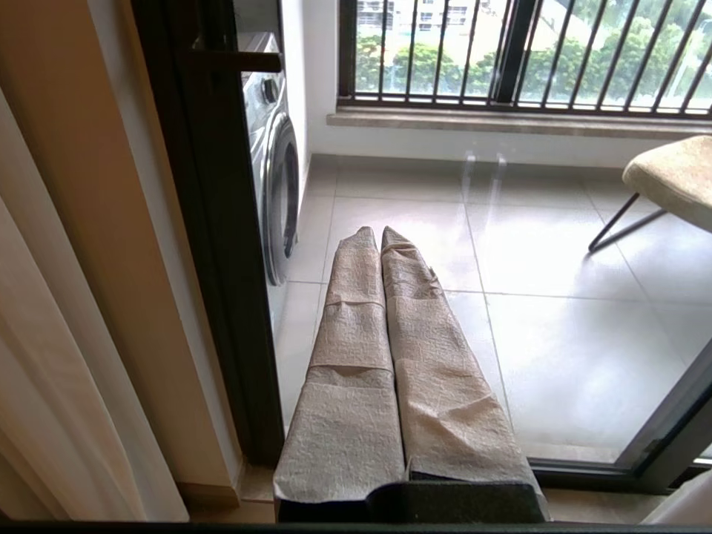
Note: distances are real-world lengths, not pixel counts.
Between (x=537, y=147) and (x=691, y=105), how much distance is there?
624 millimetres

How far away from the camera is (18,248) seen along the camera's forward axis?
515 millimetres

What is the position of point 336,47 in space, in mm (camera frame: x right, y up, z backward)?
(-78, 876, -1964)

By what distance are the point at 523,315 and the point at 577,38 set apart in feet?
3.804

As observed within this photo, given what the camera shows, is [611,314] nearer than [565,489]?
No

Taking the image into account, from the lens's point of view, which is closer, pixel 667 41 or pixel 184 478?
pixel 184 478

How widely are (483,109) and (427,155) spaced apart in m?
0.309

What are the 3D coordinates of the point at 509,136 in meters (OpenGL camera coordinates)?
(0.664, 0.558, -2.135)

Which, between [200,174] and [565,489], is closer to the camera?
[200,174]

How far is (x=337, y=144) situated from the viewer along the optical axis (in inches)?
86.22

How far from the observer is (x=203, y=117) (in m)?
0.614

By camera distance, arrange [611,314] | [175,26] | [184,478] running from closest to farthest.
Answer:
1. [175,26]
2. [184,478]
3. [611,314]

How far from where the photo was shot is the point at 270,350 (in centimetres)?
91.6

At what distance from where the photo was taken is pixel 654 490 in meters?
1.189

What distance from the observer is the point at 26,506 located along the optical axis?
844mm

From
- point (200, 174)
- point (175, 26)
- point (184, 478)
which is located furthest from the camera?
point (184, 478)

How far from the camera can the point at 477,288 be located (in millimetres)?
1722

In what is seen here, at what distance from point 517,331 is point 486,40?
119.1cm

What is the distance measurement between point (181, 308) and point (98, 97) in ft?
1.078

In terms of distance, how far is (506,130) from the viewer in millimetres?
2119

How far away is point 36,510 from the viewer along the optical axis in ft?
2.804

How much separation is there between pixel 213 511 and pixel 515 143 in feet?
6.031

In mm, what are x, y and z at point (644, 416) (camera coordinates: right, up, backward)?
(815, -425, -1384)
